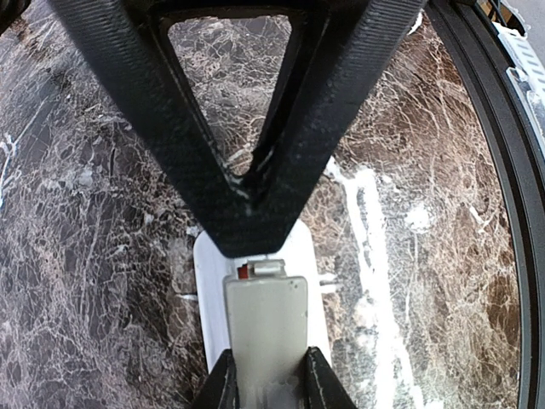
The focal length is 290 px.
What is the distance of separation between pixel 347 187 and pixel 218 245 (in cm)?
8.7

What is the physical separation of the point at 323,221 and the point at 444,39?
0.185m

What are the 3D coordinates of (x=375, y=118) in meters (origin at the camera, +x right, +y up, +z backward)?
(0.062, 0.049, -0.151)

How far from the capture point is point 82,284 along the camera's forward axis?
12.8cm

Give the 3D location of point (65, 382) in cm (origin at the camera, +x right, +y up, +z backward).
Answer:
(-10.7, -9.4, -11.0)

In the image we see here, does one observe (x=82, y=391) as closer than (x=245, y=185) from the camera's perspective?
No

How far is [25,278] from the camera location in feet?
0.422

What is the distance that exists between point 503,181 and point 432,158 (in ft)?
0.178

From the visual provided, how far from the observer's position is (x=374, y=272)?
0.412 feet

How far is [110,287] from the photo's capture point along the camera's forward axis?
127mm

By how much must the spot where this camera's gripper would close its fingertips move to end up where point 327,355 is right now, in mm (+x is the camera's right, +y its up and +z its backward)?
(25, -11, -22)

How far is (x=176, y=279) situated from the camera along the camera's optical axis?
12.8 cm

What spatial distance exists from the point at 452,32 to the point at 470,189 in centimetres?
14.7

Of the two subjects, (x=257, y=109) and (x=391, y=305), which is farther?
(x=257, y=109)

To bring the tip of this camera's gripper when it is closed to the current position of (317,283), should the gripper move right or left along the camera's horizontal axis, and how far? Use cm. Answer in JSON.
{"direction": "right", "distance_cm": 2.0}

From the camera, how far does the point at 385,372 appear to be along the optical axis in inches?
4.34

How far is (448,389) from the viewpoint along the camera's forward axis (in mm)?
104

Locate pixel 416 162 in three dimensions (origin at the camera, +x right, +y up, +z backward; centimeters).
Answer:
(8.1, 2.3, -14.2)

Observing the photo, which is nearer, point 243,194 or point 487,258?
point 243,194

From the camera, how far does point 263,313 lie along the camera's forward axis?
8.1 centimetres

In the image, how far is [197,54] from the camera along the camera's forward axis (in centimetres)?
17.3

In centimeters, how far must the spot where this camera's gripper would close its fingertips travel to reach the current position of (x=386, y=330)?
5.8

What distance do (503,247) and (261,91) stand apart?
166 mm

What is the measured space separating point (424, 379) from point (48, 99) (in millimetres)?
299

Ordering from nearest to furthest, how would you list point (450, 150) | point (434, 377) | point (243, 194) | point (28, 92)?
point (243, 194)
point (434, 377)
point (450, 150)
point (28, 92)

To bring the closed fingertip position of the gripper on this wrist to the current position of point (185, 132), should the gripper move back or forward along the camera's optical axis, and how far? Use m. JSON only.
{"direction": "back", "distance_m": 0.041}

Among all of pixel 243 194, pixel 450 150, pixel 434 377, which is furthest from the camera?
pixel 450 150
